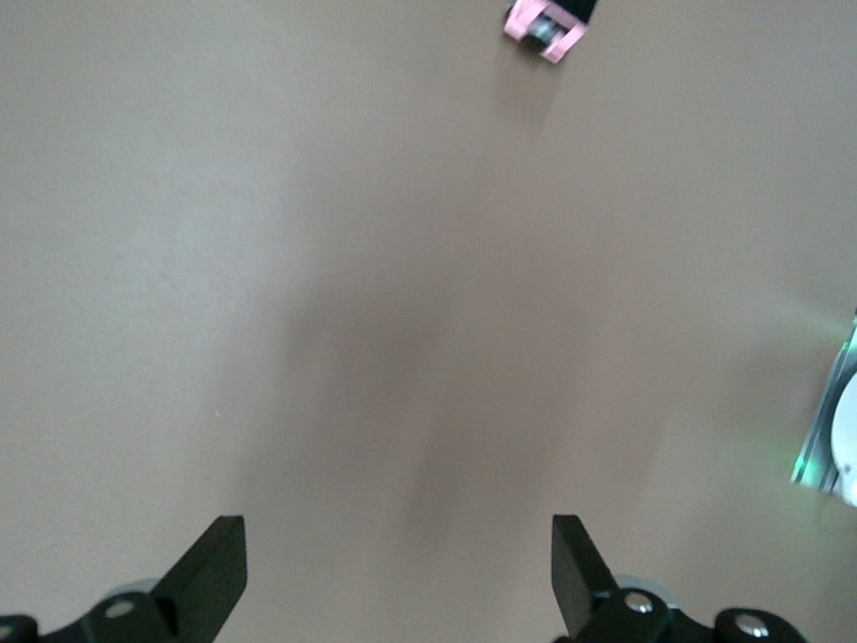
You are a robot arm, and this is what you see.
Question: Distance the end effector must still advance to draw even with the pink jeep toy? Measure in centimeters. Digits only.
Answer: 23.3

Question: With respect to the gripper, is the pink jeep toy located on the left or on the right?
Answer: right

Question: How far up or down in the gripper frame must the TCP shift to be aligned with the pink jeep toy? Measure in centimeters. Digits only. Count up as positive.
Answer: +26.1

